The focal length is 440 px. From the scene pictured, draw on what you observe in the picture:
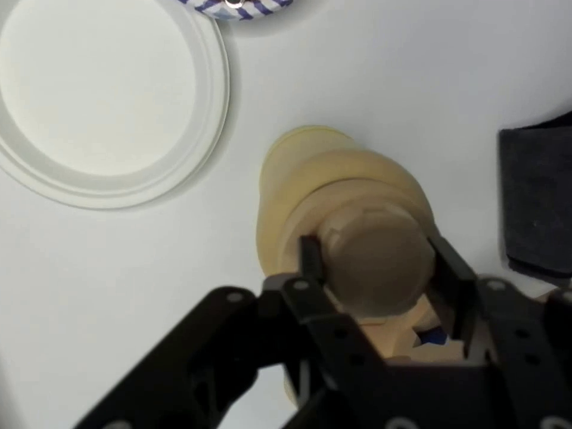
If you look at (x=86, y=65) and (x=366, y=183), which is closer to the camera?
(x=366, y=183)

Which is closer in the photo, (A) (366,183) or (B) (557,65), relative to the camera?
(A) (366,183)

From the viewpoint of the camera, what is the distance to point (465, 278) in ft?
0.432

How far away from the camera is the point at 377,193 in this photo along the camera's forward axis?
16.8cm

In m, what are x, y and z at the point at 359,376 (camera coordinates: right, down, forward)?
(0.014, 0.031, 0.083)

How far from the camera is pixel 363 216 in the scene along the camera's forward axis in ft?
0.501

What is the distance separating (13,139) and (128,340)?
0.215 m

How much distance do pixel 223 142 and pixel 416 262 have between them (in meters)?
0.272

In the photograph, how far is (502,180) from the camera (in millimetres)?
401

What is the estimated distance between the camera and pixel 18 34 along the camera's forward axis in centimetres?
36.3

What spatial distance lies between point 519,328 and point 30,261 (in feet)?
1.427

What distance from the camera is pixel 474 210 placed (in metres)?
0.413

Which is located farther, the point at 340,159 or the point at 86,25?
the point at 86,25

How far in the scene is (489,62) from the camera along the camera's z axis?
380 millimetres

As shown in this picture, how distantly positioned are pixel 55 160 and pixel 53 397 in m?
0.249

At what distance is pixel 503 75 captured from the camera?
38.4 cm

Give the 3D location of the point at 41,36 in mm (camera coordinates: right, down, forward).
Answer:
(-202, -147, 364)
